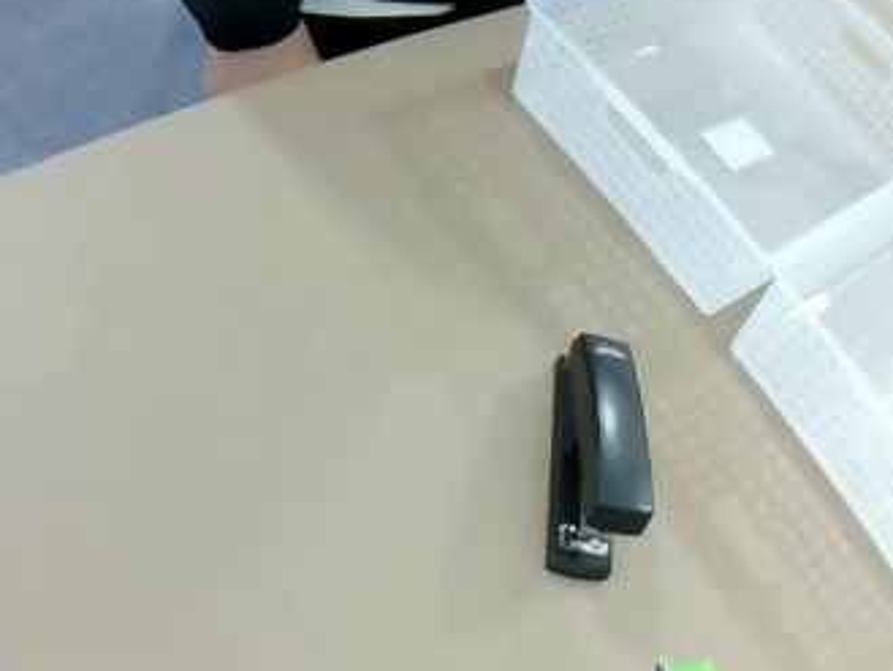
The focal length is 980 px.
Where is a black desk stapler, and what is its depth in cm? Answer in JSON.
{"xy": [603, 468], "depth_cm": 42.2}
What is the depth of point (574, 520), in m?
0.460
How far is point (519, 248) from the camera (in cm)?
54.3
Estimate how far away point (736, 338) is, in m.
0.520
